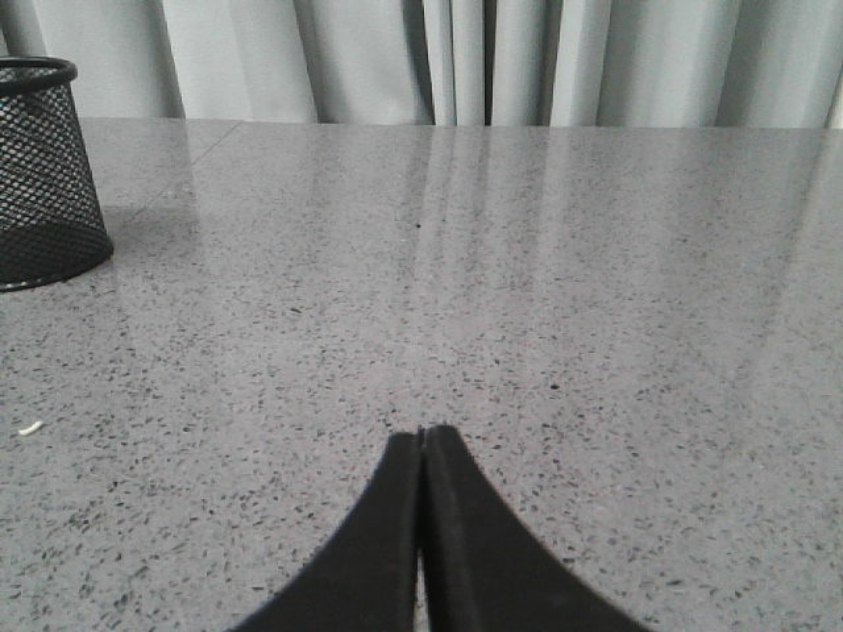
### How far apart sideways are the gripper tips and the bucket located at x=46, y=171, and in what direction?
18 centimetres to the left

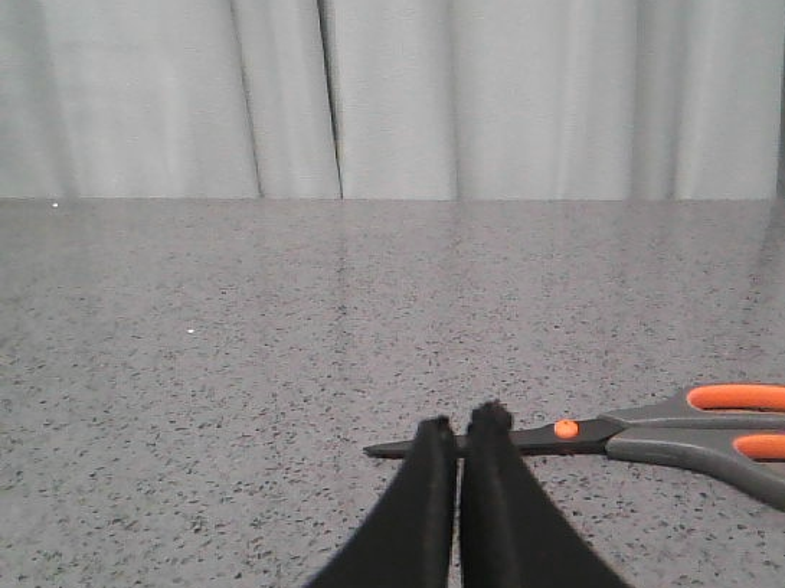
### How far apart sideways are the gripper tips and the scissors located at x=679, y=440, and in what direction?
9 centimetres to the right

